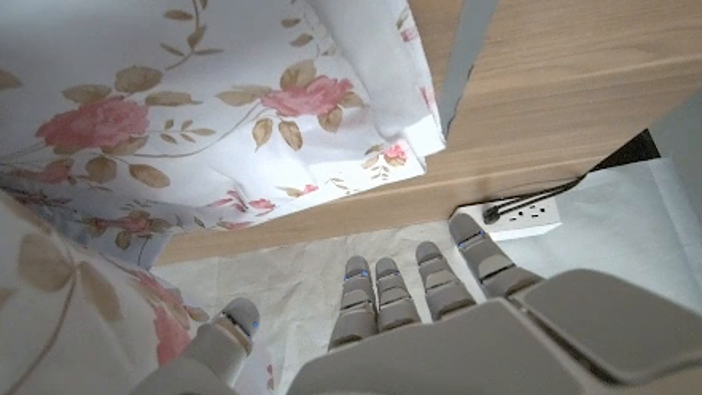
Measured point to point, the surface at 575,161 and the power strip at 522,212 are 10.2cm apart.
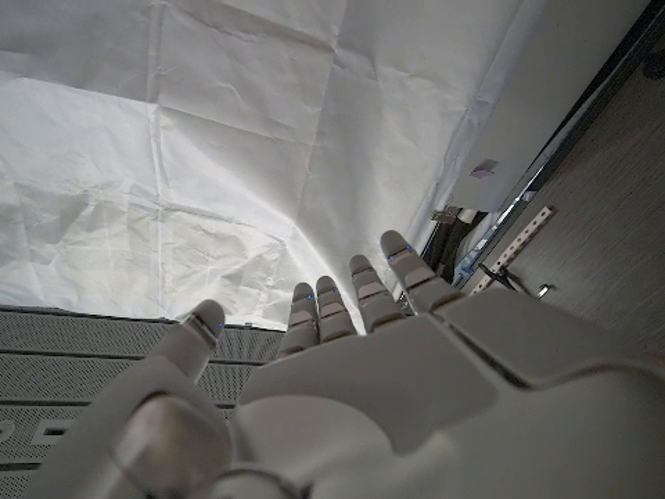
Measured point to point, the white backdrop sheet at 122,167 and the surface at 438,264 are 190.3cm apart.
